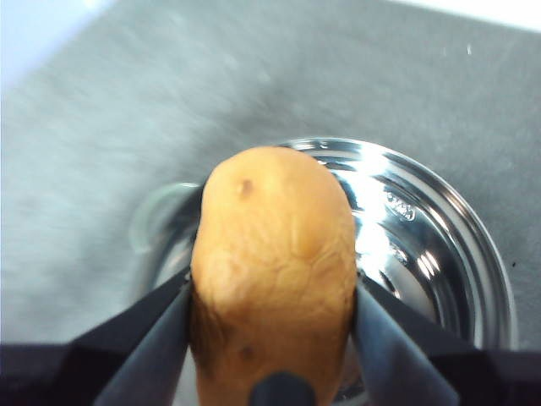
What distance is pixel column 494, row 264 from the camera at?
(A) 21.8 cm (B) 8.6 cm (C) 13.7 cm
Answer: A
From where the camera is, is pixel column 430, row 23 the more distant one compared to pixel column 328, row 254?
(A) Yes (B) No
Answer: A
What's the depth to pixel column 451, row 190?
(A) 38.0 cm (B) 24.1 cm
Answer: B
